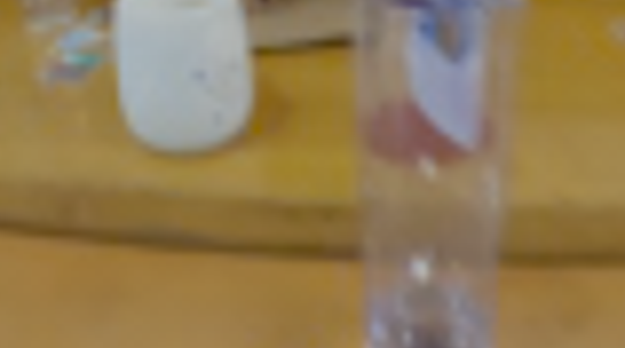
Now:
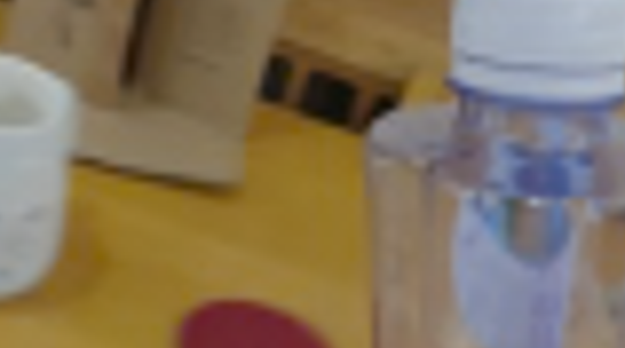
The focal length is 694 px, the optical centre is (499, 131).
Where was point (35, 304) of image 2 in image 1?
[244, 142]
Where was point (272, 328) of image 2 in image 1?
hidden
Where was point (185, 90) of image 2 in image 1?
out of view
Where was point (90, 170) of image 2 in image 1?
[257, 56]
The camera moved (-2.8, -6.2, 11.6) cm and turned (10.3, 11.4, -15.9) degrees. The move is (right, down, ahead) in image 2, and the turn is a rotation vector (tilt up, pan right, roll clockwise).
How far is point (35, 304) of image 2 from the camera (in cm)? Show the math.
Match in image 1: (244, 142)
Lens distortion: too large to triangulate
Depth by eye ~ 27.7 cm
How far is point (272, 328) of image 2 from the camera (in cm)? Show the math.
Match in image 1: hidden, so can't triangulate
Depth by eye ~ 35.6 cm
